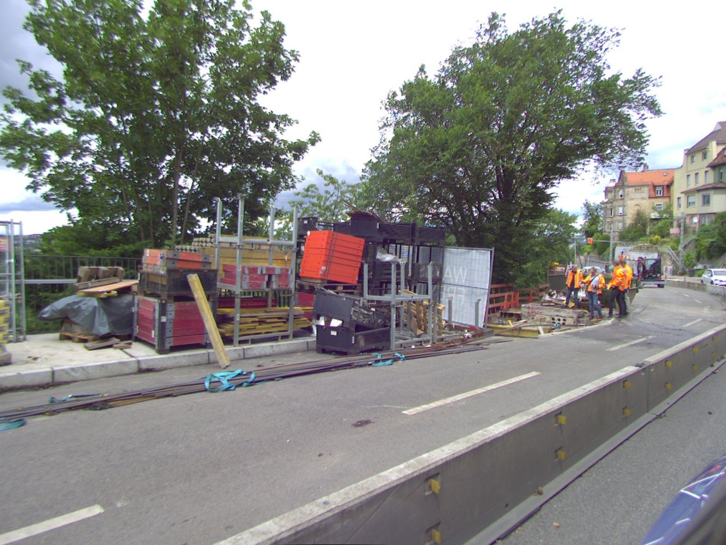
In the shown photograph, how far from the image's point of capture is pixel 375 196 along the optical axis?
24348mm

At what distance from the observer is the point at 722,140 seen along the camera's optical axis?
237ft

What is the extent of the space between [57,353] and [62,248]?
4.02 meters

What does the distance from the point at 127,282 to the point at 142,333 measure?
3.39 ft

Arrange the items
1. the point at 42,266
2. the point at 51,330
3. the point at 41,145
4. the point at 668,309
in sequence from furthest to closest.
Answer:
the point at 668,309, the point at 41,145, the point at 42,266, the point at 51,330

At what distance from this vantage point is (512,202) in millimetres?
21509

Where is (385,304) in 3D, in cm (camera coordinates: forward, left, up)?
(1008, -48, -67)

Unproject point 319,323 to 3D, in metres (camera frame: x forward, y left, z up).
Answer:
(8.98, 0.89, -0.98)

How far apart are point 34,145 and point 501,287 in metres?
20.9

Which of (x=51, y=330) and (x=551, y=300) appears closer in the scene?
(x=51, y=330)

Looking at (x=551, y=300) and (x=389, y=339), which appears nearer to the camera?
(x=389, y=339)

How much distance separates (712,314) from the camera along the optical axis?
15.9 metres

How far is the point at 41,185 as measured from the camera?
9.93 meters

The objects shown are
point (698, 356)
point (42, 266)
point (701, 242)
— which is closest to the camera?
point (698, 356)

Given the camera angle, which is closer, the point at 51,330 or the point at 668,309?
the point at 51,330

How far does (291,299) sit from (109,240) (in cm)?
474

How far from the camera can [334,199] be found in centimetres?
1840

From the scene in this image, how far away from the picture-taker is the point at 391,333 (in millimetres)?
8486

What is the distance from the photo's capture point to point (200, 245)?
7966mm

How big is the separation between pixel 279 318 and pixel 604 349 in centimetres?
605

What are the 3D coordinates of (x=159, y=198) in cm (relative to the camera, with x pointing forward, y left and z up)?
(1072, 500, 174)

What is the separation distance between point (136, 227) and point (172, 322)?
494 centimetres

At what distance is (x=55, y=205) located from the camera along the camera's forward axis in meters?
9.83
